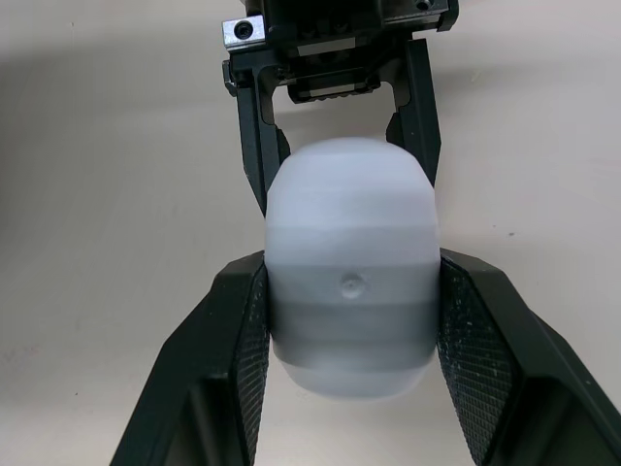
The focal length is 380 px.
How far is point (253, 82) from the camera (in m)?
0.13
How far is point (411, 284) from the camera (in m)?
0.08
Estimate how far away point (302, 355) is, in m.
0.09
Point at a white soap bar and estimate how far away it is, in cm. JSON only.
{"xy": [352, 251], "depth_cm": 7.8}
